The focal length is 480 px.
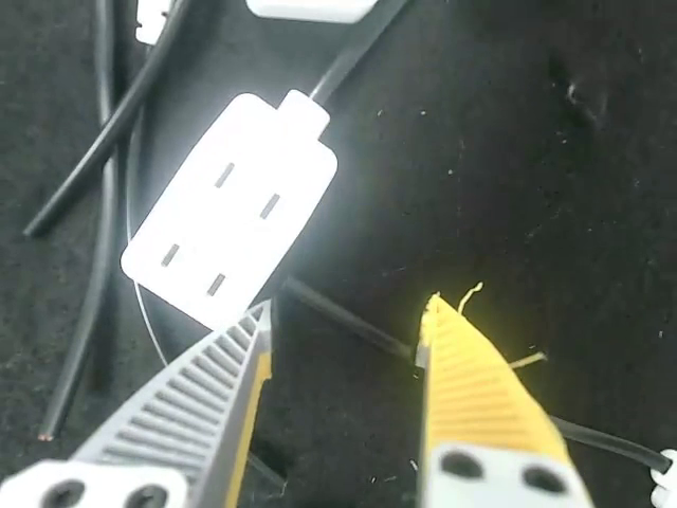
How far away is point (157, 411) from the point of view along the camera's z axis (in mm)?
89

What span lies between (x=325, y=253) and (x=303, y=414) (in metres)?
0.05

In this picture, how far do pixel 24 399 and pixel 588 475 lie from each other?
0.17 metres

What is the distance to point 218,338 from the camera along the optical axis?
10.9 centimetres

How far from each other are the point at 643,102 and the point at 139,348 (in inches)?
6.19

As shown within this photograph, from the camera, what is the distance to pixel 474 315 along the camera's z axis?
0.460ft

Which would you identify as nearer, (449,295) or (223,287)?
(223,287)

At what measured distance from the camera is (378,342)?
0.14m

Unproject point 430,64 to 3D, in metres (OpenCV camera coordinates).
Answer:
(0.028, -0.049, 0.129)

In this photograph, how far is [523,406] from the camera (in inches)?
3.47

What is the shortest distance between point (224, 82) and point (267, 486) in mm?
114

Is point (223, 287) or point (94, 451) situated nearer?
point (94, 451)

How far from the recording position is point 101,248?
0.414ft

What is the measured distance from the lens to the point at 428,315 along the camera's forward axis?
0.394ft

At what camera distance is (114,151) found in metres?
0.12

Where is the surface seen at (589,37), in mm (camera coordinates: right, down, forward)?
(72, -58, 132)

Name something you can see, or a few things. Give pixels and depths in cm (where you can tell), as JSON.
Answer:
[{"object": "thin black cable", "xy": [344, 315]}, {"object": "white outlet block", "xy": [227, 238], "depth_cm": 10.9}]

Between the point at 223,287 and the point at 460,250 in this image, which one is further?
the point at 460,250
